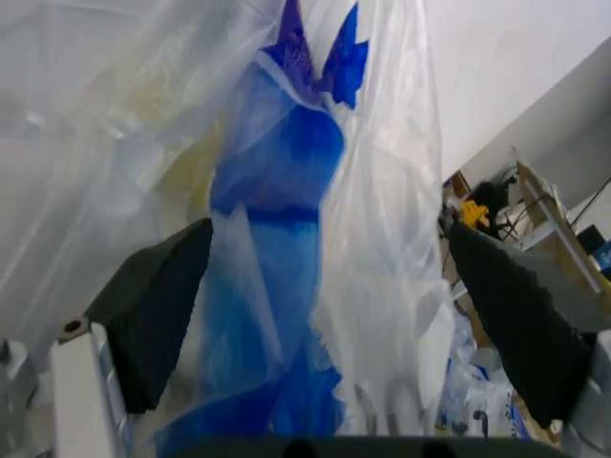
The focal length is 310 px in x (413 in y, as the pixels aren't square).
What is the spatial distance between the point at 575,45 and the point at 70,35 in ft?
2.04

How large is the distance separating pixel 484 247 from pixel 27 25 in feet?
0.72

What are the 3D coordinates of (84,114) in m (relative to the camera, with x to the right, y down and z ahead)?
(-0.133, -0.052, 0.185)

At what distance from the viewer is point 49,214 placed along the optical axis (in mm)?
209

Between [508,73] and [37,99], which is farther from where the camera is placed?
[508,73]

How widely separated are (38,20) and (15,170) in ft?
0.25

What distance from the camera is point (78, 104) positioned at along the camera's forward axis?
181mm

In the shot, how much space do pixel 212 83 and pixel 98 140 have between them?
0.254 feet

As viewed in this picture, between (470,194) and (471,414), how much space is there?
12.029 ft

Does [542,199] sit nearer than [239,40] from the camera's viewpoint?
No

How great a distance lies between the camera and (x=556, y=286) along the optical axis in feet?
0.27

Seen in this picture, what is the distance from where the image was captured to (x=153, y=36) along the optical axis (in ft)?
0.57

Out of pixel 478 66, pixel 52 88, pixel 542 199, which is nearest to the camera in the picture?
pixel 52 88

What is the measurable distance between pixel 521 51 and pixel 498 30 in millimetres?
75

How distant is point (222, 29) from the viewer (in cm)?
18.7

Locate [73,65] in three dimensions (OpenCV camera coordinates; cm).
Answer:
(-12.7, -6.8, 16.9)

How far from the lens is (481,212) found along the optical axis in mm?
3577

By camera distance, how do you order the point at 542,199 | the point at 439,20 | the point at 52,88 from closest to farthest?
the point at 52,88, the point at 439,20, the point at 542,199

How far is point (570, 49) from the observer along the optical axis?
1.522ft

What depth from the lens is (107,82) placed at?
0.18 m

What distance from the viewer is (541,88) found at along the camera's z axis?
508mm

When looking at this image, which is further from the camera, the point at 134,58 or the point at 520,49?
the point at 520,49

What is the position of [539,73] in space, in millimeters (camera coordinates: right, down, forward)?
(364, -181, 478)
